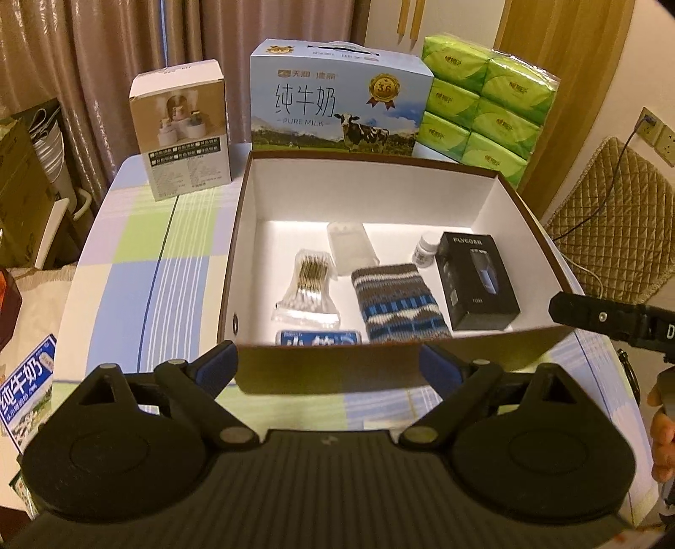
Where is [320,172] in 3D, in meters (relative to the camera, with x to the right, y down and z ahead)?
(-0.012, -0.120, 0.376)

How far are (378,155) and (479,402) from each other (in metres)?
0.340

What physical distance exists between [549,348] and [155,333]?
44.3 cm

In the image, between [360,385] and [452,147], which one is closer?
[360,385]

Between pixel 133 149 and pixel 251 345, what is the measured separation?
1473 millimetres

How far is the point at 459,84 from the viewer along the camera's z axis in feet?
1.588

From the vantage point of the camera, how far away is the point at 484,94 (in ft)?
1.533

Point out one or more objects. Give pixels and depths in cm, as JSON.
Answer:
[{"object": "pouch", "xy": [399, 302], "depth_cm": 34.6}, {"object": "cotton swab bag", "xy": [308, 292], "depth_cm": 34.7}, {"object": "cardboard box", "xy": [485, 190], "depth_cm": 41.0}]

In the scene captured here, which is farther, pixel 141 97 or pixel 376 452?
pixel 141 97

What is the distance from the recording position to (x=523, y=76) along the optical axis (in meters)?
0.388

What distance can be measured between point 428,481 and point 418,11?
1.011m

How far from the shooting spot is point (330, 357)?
0.713 feet

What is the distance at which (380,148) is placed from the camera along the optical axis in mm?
489

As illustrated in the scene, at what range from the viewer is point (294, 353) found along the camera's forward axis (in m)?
0.208

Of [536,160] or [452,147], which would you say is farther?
[536,160]

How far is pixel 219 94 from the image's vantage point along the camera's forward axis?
356mm

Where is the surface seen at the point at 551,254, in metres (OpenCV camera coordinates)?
(0.252, -0.017, 0.294)

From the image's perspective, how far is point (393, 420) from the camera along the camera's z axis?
28.8 cm
